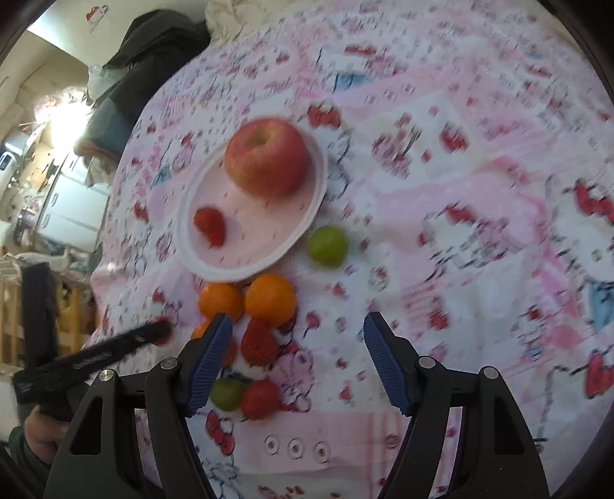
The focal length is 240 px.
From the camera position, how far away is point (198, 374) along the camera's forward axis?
0.227 feet

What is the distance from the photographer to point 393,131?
191mm

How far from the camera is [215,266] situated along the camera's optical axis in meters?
0.238

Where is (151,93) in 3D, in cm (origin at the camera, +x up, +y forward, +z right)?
(55.7, 55.4, -50.1)

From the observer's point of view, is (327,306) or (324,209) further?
(324,209)

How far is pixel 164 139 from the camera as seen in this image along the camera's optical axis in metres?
0.392

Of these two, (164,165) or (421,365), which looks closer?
(421,365)

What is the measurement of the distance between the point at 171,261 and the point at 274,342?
0.190 metres

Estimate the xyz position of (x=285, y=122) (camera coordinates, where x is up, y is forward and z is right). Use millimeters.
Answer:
(125, 198, -11)

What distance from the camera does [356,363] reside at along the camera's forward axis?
157 mm

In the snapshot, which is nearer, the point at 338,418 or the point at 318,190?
the point at 338,418

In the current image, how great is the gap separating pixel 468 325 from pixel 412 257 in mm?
63

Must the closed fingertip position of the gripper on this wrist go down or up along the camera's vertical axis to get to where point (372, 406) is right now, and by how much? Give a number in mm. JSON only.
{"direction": "down", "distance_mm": 66}

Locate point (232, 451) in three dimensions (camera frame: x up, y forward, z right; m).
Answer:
(-0.182, 0.157, -0.060)

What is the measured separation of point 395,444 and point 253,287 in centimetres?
16.0

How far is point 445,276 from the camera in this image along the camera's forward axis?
13.5cm

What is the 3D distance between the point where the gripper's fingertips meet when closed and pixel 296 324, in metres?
0.063

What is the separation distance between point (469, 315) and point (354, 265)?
0.318ft

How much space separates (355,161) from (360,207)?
0.056 metres

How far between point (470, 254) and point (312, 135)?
0.187 metres

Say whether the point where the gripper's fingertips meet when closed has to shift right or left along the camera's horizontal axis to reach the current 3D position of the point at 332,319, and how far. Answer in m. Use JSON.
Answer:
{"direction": "right", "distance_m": 0.026}

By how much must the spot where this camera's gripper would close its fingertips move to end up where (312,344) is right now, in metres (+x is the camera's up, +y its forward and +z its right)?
(-0.033, 0.047, 0.011)

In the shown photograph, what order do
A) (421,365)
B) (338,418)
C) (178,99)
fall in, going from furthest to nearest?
(178,99), (338,418), (421,365)

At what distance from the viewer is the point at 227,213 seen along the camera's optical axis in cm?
27.6

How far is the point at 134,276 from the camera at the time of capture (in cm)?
32.4

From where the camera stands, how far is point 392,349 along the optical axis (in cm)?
7.6

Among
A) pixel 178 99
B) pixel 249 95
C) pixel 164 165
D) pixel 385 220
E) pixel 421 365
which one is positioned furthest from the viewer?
pixel 178 99
